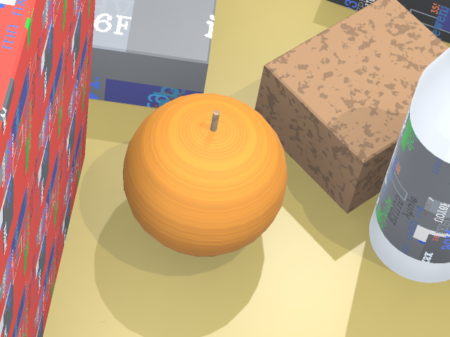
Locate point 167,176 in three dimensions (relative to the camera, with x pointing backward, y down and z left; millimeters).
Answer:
(-562, 3, 21)

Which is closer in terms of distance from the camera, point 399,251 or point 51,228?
point 51,228

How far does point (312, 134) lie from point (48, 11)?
0.731ft

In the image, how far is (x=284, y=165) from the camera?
1.910 feet

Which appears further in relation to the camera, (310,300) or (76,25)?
(310,300)

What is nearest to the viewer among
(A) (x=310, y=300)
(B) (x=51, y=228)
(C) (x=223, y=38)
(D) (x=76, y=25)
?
(D) (x=76, y=25)

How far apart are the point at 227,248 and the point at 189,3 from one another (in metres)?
0.117

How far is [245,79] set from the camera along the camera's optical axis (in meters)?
0.661

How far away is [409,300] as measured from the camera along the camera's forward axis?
603mm

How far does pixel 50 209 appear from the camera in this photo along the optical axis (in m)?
0.517

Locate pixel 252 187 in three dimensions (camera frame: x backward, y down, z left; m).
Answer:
(-0.565, 0.007, -0.010)

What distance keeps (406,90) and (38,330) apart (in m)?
0.183

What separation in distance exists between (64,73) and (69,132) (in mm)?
59

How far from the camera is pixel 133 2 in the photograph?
63.3cm

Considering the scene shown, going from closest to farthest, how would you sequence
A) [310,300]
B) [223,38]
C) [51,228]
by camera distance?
[51,228]
[310,300]
[223,38]

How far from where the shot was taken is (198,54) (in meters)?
0.620

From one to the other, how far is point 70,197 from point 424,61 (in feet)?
0.524

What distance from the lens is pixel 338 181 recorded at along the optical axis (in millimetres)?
617

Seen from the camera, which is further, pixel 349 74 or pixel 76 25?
pixel 349 74

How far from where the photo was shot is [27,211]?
1.453 feet

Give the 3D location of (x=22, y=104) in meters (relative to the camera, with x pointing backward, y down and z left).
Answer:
(-0.389, -0.016, 0.052)

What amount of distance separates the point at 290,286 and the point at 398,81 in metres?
0.097

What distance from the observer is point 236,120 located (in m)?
0.573
